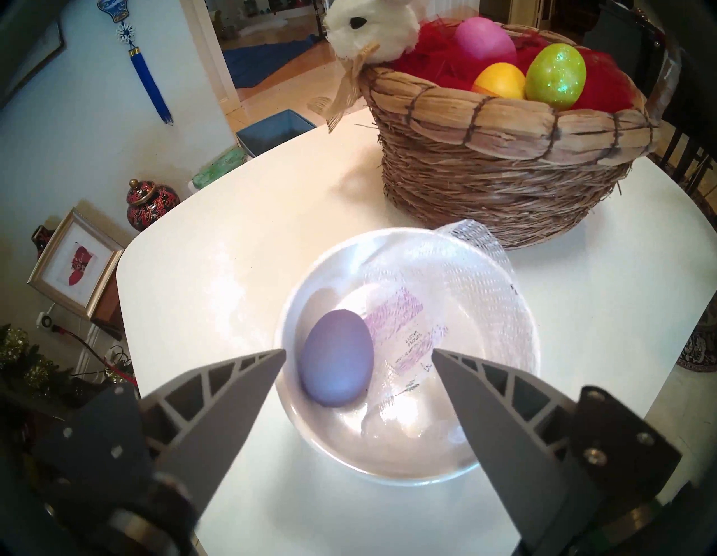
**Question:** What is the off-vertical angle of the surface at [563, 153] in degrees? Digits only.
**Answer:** 2

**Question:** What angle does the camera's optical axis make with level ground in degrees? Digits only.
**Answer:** 57

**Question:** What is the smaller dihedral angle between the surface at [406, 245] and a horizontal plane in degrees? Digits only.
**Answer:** 60

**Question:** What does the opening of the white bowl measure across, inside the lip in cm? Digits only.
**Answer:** 13

